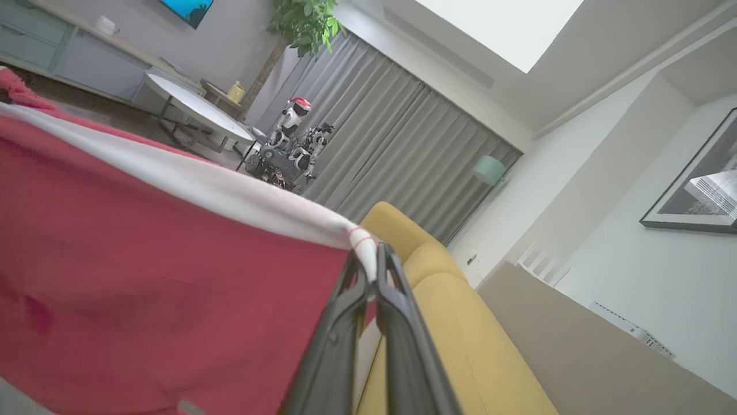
[INFO] the spot at pixel (x=384, y=27) camera range: 11.3 feet
[INFO] depth order the spot at pixel (x=452, y=365) vs the spot at pixel (x=441, y=312) - farther: The spot at pixel (x=441, y=312)
[INFO] the spot at pixel (x=231, y=68) vs the spot at pixel (x=544, y=69) nearer: The spot at pixel (x=544, y=69)
[INFO] the spot at pixel (x=341, y=57) distance from viewpoint: 11.9 feet
[INFO] spatial distance the spot at pixel (x=231, y=68) to the spot at pixel (x=384, y=27): 6.2 feet
[INFO] dist the spot at pixel (x=658, y=214) to the spot at pixel (x=452, y=365): 4.0 feet
